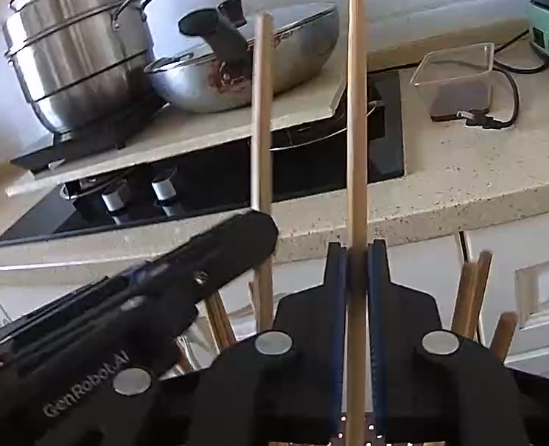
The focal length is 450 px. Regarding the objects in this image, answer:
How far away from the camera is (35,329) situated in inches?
5.62

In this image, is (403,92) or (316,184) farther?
(403,92)

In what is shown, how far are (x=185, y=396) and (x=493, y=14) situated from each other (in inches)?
36.92

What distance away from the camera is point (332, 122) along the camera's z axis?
647mm

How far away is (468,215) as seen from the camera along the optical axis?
0.401m

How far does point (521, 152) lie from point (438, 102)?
0.153m

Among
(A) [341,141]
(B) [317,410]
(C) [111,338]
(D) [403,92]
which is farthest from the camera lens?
(D) [403,92]

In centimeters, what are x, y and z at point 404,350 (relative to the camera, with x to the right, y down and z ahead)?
(2.3, 2.4, 7.9)

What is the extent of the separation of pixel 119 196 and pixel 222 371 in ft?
2.040

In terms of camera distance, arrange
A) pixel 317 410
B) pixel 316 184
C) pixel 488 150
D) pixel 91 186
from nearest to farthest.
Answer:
pixel 317 410, pixel 488 150, pixel 316 184, pixel 91 186

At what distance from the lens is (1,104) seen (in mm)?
1234

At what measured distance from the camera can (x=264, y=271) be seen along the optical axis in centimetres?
17.3

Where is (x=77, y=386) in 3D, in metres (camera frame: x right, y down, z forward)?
(-0.042, 0.035, 0.085)

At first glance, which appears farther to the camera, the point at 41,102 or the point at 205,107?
the point at 41,102

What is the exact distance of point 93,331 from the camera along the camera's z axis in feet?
0.324

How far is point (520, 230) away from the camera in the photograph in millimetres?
403

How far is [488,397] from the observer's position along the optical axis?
0.064 metres

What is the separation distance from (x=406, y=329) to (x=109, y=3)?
2.466 feet

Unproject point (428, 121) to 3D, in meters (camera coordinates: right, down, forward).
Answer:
(0.205, -0.134, 0.572)

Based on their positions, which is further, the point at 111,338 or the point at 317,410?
the point at 111,338

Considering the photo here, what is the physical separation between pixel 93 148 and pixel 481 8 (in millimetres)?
779

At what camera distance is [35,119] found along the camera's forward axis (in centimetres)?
122.3

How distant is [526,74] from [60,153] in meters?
0.778
